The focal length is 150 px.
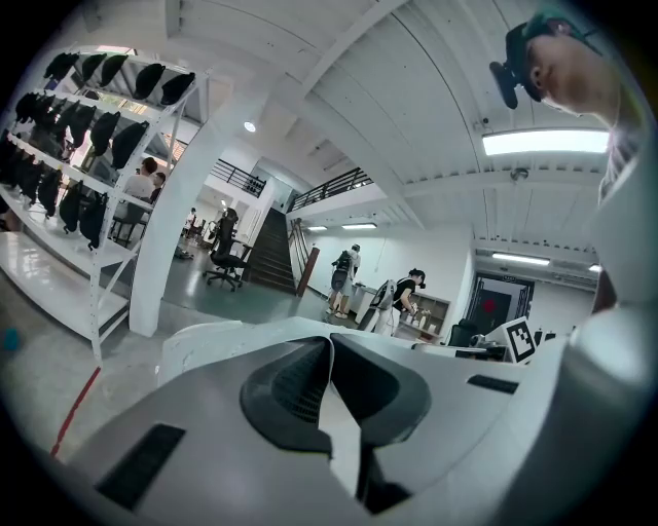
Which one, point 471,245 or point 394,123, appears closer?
point 394,123

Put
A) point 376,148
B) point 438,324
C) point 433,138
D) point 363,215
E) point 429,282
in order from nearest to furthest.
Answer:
point 433,138
point 376,148
point 438,324
point 429,282
point 363,215

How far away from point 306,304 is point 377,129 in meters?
3.223

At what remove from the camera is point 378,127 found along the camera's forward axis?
1536 mm

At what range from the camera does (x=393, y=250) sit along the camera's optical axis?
11.918 ft

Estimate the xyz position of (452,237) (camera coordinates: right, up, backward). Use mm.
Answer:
(2510, 462, -2635)

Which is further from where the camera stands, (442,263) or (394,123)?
(442,263)

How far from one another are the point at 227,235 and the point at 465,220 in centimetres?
420.3

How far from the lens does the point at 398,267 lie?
3.378 meters

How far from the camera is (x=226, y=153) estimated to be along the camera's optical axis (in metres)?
5.370

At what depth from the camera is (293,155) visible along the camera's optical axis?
6.683 m

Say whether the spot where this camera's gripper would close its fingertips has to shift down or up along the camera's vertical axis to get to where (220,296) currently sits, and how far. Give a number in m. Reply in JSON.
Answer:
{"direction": "down", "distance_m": 0.413}

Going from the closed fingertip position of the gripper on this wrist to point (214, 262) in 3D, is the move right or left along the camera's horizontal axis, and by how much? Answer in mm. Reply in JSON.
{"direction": "left", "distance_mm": 1688}

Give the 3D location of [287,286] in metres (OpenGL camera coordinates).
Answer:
(-1.010, -0.632, -3.766)

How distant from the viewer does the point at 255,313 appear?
69.61 inches

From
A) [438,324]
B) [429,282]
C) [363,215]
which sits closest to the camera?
[438,324]

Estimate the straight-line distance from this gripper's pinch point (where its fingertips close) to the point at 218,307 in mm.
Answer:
1880

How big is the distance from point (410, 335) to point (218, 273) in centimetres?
354.5

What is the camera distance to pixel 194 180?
0.945 meters

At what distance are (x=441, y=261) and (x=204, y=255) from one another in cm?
563.3

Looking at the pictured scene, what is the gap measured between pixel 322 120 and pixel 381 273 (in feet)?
10.649

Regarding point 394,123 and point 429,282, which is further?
point 429,282

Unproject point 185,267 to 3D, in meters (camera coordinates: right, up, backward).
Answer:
(-2.376, -0.116, -2.066)

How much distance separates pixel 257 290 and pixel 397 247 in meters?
3.234

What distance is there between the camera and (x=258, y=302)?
2.187 meters

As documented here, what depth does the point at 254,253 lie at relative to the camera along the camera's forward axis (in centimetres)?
303.0

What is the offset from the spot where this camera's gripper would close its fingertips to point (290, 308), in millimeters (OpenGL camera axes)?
(-642, -758, -2413)
